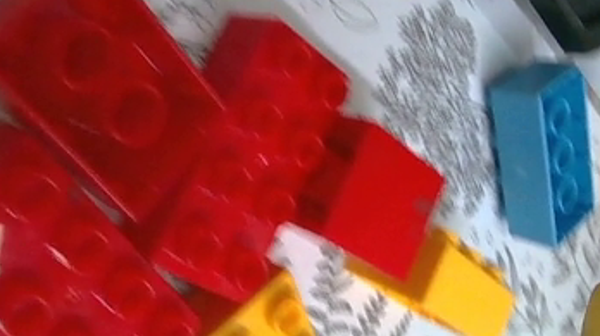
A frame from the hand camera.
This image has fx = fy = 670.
The red lego at 368,199 stays where it is. Does the red plastic brick at 4,242 need to be moved left or right to reach it? Answer: right
Would a 50 mm advance along the gripper axis leave the fingertips short of the level of the red plastic brick at 4,242? Answer: no
